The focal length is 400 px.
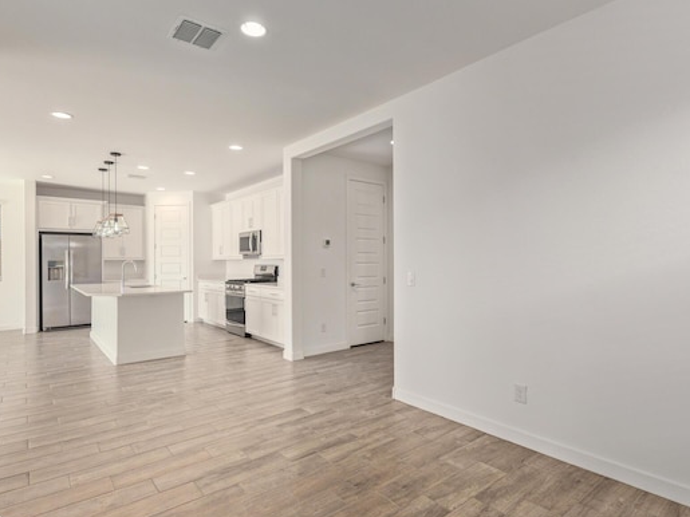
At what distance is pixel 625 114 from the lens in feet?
7.55

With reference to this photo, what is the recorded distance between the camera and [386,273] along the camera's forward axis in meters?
6.15

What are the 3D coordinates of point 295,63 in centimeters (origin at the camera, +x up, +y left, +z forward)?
(142, 36, 294)

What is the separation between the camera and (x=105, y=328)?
5.50m

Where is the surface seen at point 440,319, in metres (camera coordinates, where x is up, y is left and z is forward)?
(-0.50, -0.77, 3.29)

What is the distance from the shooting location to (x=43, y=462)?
2484 mm

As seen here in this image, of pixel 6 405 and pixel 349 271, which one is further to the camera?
pixel 349 271

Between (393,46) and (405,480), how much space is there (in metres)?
2.74

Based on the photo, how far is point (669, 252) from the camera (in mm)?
2150

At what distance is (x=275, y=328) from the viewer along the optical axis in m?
5.75

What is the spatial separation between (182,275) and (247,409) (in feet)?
18.4

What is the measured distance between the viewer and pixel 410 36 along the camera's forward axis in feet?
8.63

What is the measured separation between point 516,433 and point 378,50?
2795 millimetres

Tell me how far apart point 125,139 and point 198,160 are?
113 cm

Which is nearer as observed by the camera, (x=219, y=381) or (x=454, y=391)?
(x=454, y=391)

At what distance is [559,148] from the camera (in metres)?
2.57

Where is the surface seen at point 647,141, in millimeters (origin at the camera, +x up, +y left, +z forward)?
(633, -1635, 2222)

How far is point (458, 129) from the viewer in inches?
124

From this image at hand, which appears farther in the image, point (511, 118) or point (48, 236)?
point (48, 236)

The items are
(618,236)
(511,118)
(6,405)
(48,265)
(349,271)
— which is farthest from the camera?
(48,265)

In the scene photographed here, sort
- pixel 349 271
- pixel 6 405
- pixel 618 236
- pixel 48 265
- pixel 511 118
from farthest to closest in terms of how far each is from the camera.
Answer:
pixel 48 265 → pixel 349 271 → pixel 6 405 → pixel 511 118 → pixel 618 236

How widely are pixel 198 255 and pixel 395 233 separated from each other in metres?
5.75

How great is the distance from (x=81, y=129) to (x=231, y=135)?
156 cm
